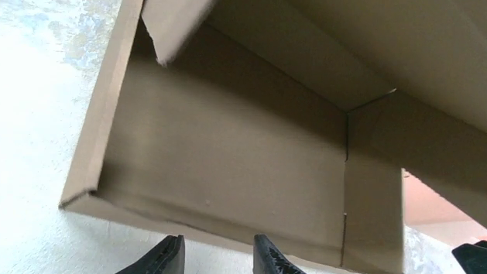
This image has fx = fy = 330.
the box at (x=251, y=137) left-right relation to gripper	Right
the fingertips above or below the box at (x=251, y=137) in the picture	Below
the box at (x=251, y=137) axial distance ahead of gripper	14 cm
